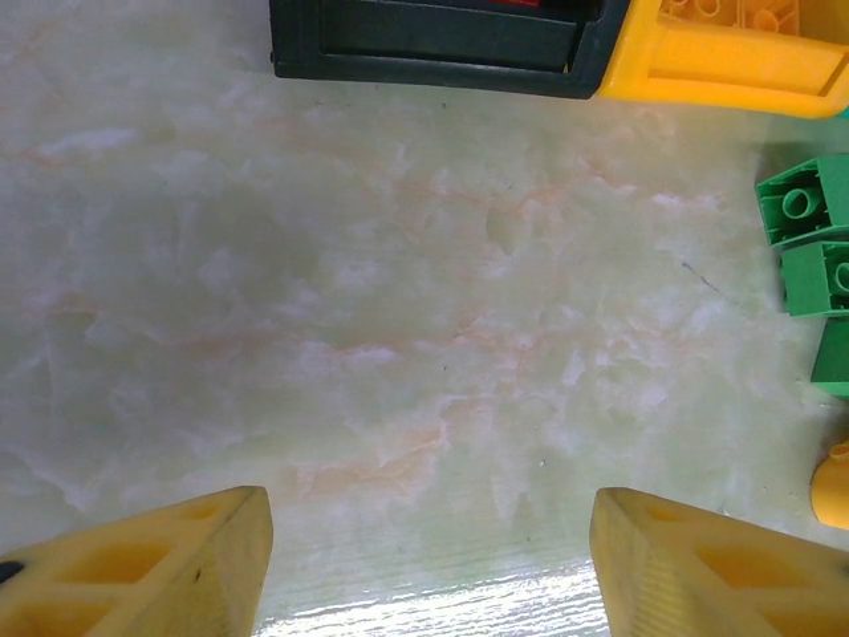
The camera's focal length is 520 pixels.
Need to align with the longer green lego at 803,202: what's my horizontal and vertical correction in m?
Answer: Right 0.168 m / up 0.004 m
From this vantage point, how far off is the longer green lego at 803,202 in m?
Answer: 0.235 m
